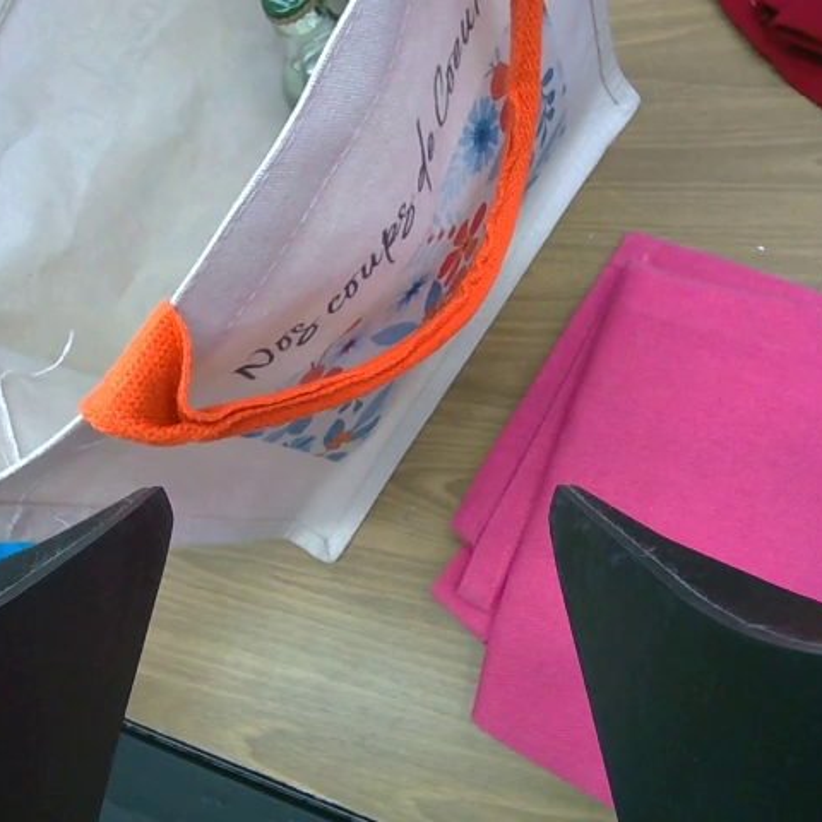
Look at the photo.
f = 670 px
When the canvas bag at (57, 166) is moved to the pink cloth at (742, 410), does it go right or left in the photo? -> right
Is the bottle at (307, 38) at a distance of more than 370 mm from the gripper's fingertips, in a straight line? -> nope
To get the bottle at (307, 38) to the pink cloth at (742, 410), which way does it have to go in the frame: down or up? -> down
